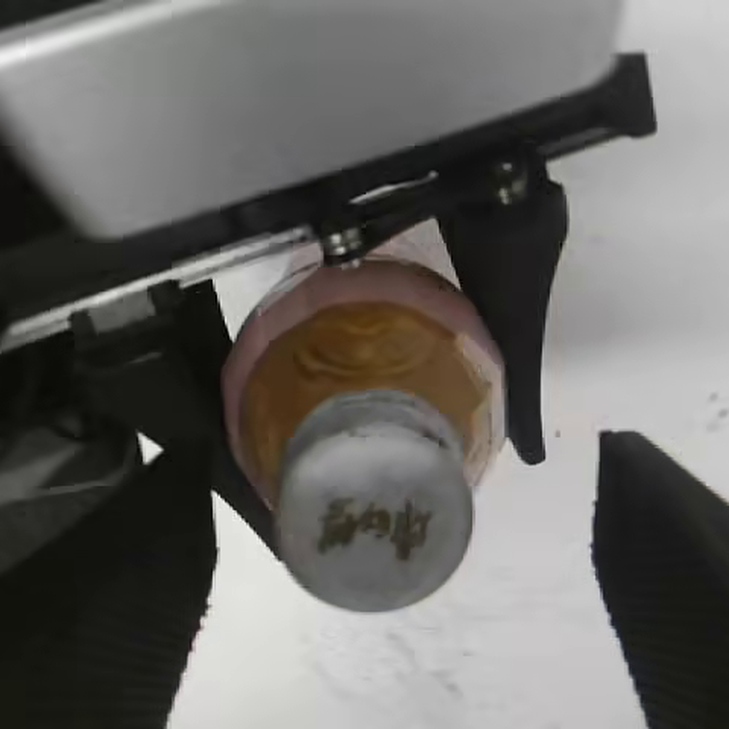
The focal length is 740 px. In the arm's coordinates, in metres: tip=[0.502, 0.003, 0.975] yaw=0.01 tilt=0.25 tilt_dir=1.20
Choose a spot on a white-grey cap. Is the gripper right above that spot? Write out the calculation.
White-grey cap: pixel (372, 503)
Going straight down, the gripper lands at: (411, 493)
Gap right in the image ~ -0.007 m
Gap up in the image ~ 0.005 m
Image right, in the arm's axes = (cos(yaw), sin(yaw)) = (cos(0.01), sin(0.01)) = (1.000, 0.010)
Image up, in the arm's axes = (-sin(yaw), cos(yaw)) = (-0.010, 1.000)
Move = gap right * image right + gap up * image up = -0.007 * (1.000, 0.010) + 0.005 * (-0.010, 1.000) = (-0.007, 0.005) m
New position = tip + move = (0.502, 0.003) + (-0.007, 0.005) = (0.495, 0.008) m
Distance to move = sqrt((-0.007)**2 + 0.005**2) = 0.009 m
Lined up (within 0.02 m)? 0.009 < 0.02, so yes
